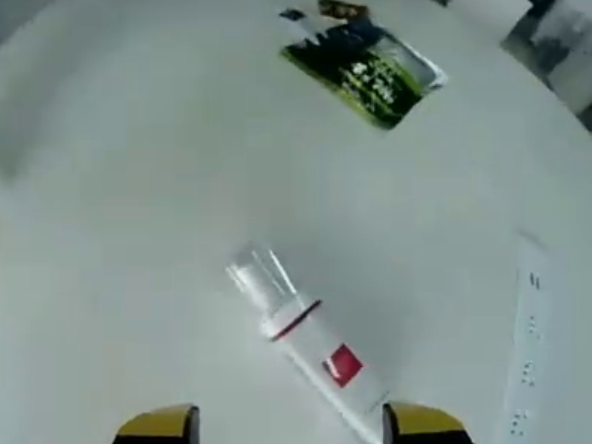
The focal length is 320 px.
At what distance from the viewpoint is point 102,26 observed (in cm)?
22.7

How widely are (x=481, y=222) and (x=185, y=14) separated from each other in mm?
329

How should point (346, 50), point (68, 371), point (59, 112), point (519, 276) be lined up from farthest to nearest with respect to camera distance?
point (346, 50)
point (519, 276)
point (59, 112)
point (68, 371)

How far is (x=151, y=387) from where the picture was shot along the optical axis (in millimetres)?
132

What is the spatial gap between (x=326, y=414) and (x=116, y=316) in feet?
0.41

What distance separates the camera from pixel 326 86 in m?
0.24

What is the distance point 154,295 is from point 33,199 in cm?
10.8

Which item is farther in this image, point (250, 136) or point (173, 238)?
point (250, 136)

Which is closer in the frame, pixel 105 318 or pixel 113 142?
pixel 105 318

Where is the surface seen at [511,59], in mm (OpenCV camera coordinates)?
(402, -326, 445)

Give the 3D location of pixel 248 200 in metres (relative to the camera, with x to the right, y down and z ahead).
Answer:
(-0.028, -0.013, 0.186)

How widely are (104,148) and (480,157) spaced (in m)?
0.31

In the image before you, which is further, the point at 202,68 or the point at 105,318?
the point at 202,68

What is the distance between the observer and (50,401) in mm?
112

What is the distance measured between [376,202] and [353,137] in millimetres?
54

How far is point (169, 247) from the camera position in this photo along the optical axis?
0.536 feet

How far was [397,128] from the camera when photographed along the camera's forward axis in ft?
0.81

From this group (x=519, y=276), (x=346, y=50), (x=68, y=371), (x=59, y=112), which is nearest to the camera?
(x=68, y=371)

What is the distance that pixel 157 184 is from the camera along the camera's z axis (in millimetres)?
176

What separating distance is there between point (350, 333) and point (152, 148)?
0.17m

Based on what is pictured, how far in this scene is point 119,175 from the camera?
173 mm

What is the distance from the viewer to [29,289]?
13.2cm

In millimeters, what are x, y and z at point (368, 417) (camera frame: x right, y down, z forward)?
(37, 94, 131)
